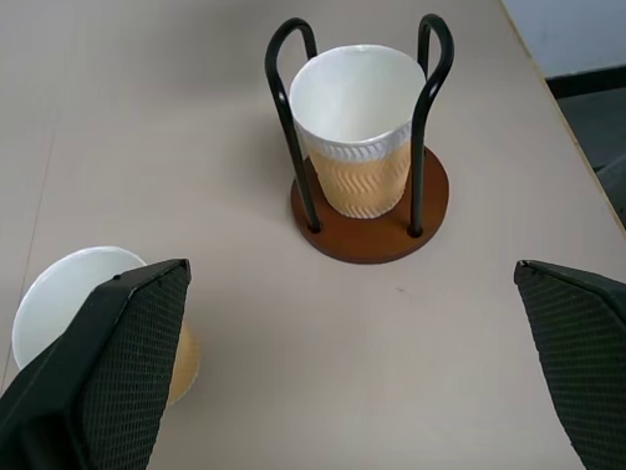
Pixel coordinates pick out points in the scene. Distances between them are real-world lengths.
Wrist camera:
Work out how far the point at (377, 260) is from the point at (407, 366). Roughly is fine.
They're about 7 cm apart.
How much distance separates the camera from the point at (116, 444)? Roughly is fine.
The point at (116, 444) sits about 7 cm away.
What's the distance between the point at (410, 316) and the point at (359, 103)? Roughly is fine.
13 cm or so.
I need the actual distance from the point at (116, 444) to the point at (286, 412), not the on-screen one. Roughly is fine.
Close to 22 cm.
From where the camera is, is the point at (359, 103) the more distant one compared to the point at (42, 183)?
No
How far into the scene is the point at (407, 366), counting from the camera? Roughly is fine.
The point at (407, 366) sits about 28 cm away.
